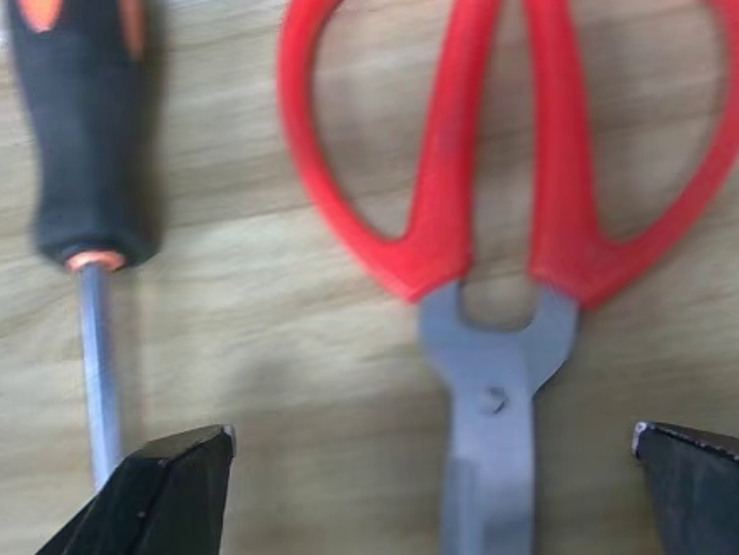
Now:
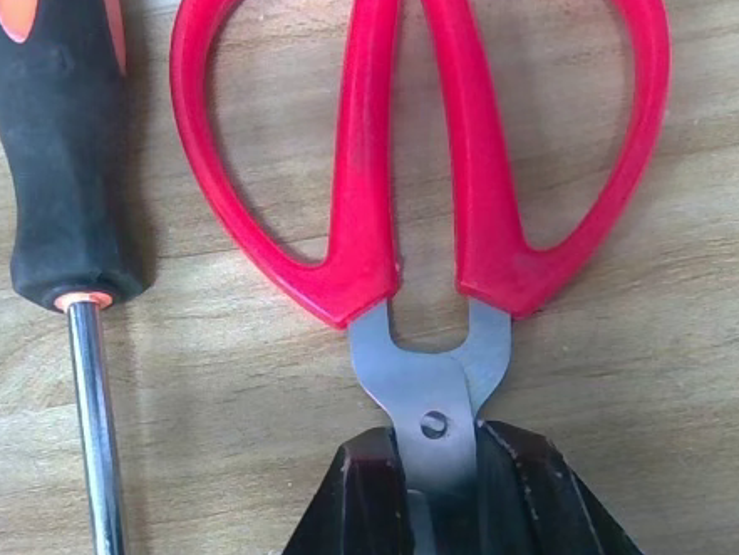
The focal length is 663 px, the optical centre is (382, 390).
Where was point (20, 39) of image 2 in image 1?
[42, 30]
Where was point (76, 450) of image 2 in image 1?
[85, 400]
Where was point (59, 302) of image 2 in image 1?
[70, 263]
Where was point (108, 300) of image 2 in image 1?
[117, 263]
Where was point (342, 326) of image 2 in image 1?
moved
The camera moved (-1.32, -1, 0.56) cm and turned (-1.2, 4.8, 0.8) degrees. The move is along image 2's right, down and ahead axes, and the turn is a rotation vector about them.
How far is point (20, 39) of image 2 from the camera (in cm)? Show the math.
In image 1: (42, 30)
Lens distortion: too large to triangulate
Estimated depth ≈ 10.8 cm
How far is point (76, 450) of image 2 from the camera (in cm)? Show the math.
In image 1: (85, 400)
Lens distortion: small
Without the rotation = (85, 400) rotated by (1.2, -4.8, -0.8) degrees = (16, 391)
Disparity in x = 16 − 76 = -60 px
Pixels from centre = 16 − 382 = -366 px
Depth = (focal length × move right − pixels from centre × move ahead) ÷ disparity = (663 × (-1.32) − (-366) × 0.56) ÷ (-60) = (-875.16 − (-204.96)) ÷ (-60) = -670.2 ÷ (-60) = 11.2 cm
